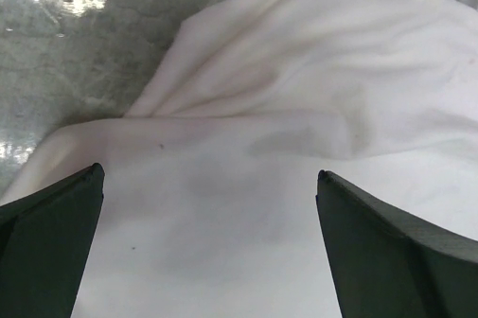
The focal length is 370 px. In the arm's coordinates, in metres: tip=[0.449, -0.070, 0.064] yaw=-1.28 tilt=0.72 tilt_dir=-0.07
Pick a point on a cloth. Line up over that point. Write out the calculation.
Cloth: at (371, 79)
Going straight down, the gripper lands at: (186, 146)
Offset right in the image ≈ 0.108 m
Offset up in the image ≈ 0.034 m
Image right, in the arm's axes = (cos(yaw), sin(yaw)) = (cos(-1.28), sin(-1.28)) = (0.287, -0.958)
Image up, in the arm's axes = (-sin(yaw), cos(yaw)) = (0.958, 0.287)
Move = offset right × image right + offset up × image up = 0.108 × (0.287, -0.958) + 0.034 × (0.958, 0.287) = (0.064, -0.094) m
Target = tip + move = (0.449, -0.070) + (0.064, -0.094) = (0.513, -0.164) m
Length of the move = √(0.064² + (-0.094)²) = 0.114 m
Lined up before moving (within 0.02 m)? 0.114 ≥ 0.02, so no
